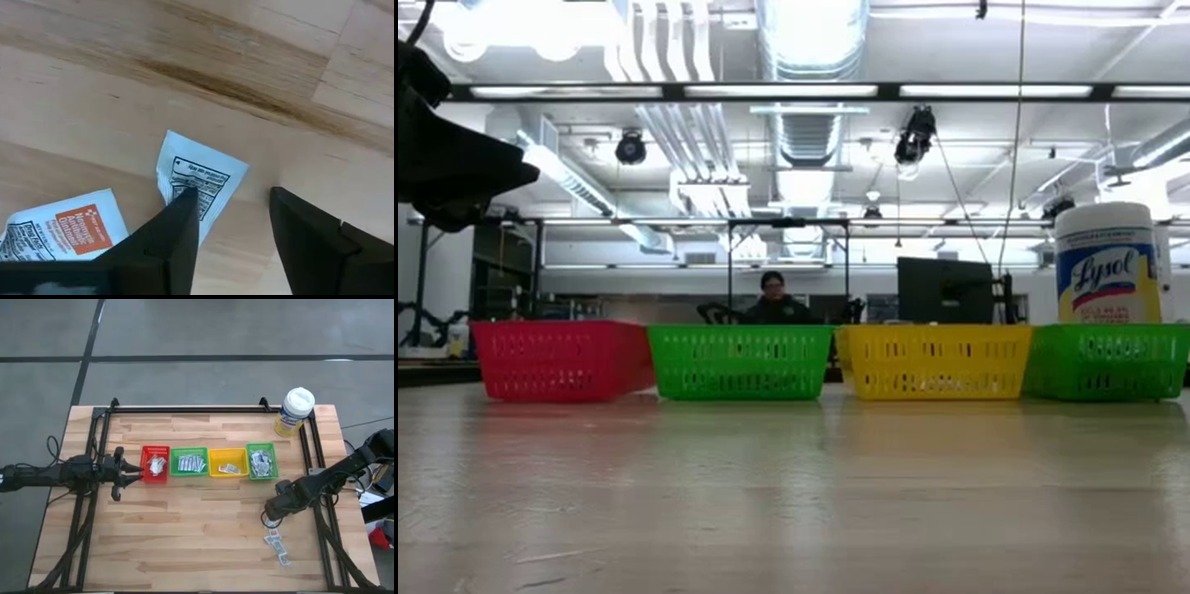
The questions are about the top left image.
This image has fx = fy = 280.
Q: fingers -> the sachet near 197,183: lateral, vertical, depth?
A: Left 0.7 inches, up 0.4 inches, back 0.1 inches.
